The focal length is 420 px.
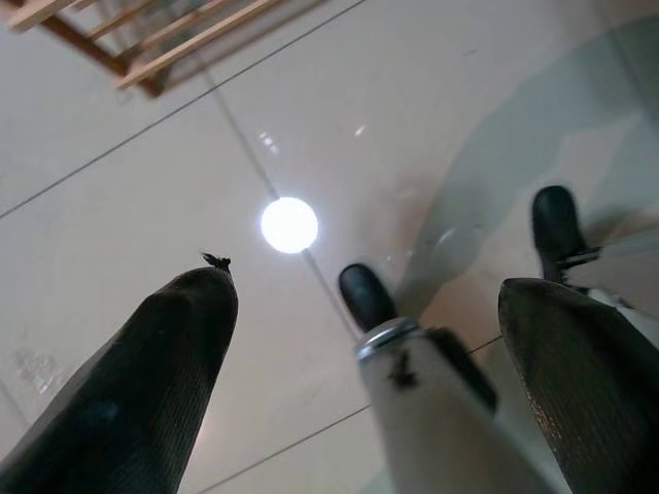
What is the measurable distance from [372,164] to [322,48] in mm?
191

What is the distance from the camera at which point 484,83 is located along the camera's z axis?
641mm

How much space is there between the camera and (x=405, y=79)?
63.8 centimetres

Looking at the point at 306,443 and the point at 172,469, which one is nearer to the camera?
the point at 172,469

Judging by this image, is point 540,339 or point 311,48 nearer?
point 540,339

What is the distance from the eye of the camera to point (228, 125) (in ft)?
2.156

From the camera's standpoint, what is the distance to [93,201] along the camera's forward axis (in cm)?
68.2

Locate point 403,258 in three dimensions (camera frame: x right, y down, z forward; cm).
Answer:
(11.1, 1.9, 66.9)

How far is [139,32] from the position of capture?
22.62 inches

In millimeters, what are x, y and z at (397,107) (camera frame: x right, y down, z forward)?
(99, -215, 642)

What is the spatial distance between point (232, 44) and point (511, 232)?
523 mm

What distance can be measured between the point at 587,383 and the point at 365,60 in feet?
2.119

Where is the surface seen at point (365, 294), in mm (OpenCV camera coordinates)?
(46, 70, 612)

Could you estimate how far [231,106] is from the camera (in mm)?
653

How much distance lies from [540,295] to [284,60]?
64.0 cm

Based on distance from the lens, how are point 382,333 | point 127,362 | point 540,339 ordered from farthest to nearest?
1. point 382,333
2. point 540,339
3. point 127,362

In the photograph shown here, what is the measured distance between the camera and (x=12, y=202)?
0.682 metres

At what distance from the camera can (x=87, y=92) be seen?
0.654 meters

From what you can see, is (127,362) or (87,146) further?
(87,146)

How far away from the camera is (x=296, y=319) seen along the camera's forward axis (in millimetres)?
687

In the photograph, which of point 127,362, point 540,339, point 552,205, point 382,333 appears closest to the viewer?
point 127,362

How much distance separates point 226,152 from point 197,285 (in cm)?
61.8

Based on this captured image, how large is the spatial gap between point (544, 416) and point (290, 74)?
0.645 meters
